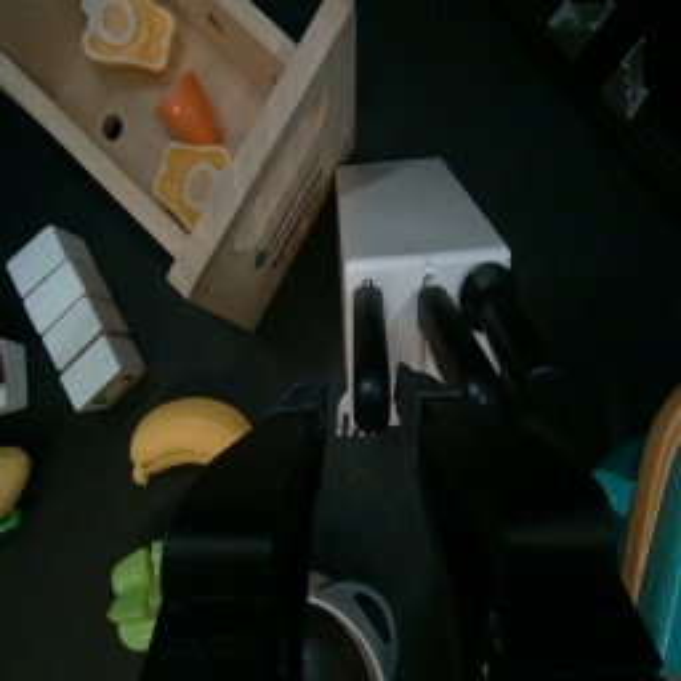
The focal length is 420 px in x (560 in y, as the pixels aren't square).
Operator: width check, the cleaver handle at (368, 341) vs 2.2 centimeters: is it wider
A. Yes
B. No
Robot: B
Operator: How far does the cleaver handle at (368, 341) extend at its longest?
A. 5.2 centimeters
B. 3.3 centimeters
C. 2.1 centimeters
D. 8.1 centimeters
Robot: A
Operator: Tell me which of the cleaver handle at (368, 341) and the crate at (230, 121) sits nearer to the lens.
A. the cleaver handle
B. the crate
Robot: A
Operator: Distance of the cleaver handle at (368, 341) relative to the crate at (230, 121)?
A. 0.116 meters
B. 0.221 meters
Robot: B
